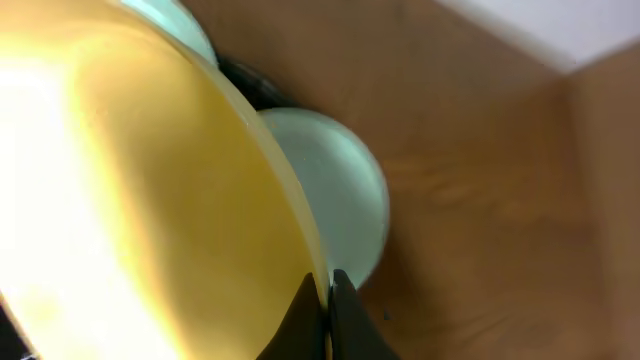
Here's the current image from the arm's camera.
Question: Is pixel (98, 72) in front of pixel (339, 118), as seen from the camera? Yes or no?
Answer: yes

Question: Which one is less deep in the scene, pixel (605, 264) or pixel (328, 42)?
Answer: That would be pixel (328, 42).

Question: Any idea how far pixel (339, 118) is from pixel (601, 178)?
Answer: That's roughly 52.9 centimeters.

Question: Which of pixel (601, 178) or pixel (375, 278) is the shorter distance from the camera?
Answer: Pixel (375, 278).

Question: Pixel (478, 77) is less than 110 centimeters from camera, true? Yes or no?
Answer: yes

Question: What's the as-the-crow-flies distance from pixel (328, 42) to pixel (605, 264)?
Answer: It comes to 59.6 centimeters.

